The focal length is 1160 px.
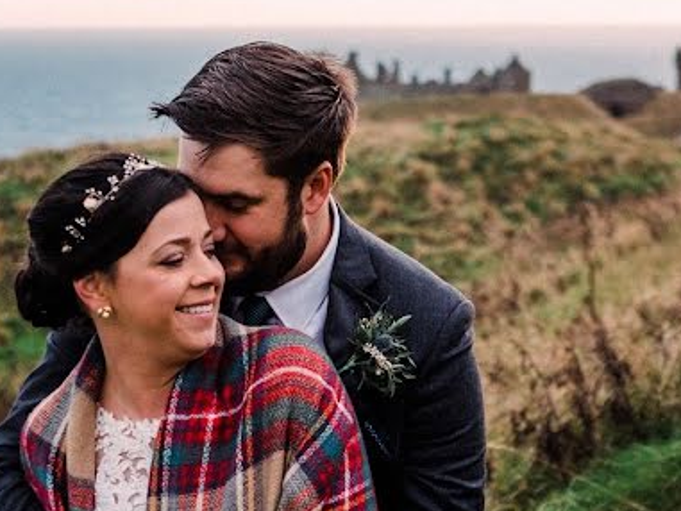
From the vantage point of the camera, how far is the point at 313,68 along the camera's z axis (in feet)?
8.96

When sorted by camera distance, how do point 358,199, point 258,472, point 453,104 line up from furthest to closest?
1. point 453,104
2. point 358,199
3. point 258,472

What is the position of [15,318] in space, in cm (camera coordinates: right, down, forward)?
(-569, 111, 2025)

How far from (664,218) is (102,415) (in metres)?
11.6

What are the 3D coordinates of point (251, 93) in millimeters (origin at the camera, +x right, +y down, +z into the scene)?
(-202, -364, 2627)

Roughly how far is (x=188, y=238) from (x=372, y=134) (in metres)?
27.9

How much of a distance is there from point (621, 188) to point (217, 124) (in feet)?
78.2

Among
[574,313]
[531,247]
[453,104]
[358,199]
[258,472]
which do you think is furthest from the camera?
[453,104]

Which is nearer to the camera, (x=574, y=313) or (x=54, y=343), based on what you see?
(x=54, y=343)

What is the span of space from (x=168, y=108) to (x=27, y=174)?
26.9m

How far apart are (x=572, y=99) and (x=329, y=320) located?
136 ft

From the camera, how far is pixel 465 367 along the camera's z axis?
9.04ft

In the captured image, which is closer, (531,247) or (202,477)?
(202,477)

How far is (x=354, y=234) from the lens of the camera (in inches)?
115

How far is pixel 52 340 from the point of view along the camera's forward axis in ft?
9.50

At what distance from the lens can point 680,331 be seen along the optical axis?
21.7ft

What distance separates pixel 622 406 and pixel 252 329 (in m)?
3.78

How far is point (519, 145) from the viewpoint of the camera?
28.0 m

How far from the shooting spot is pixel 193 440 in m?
2.46

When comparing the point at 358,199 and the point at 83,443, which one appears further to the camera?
the point at 358,199

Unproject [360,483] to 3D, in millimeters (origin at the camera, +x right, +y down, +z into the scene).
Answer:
(41, 479, 2440)

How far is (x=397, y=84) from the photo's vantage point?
225 ft

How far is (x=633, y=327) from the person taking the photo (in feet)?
24.5
